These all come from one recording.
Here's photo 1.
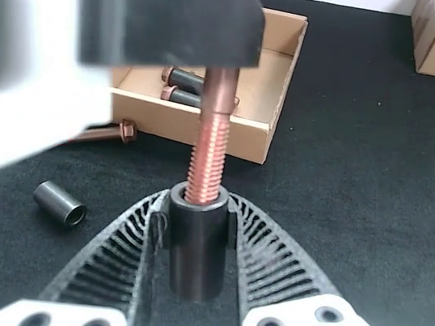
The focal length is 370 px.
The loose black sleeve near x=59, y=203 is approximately 18mm in width.
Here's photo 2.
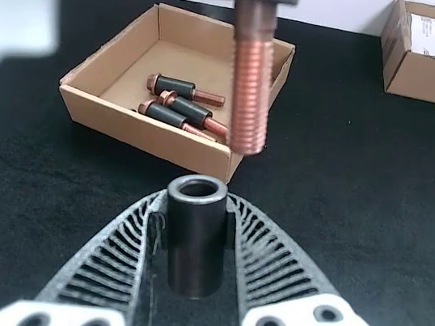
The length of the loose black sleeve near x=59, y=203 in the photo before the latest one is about 38mm.
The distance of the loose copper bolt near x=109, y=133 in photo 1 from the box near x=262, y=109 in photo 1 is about 136mm.
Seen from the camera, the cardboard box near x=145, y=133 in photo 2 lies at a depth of 291mm.
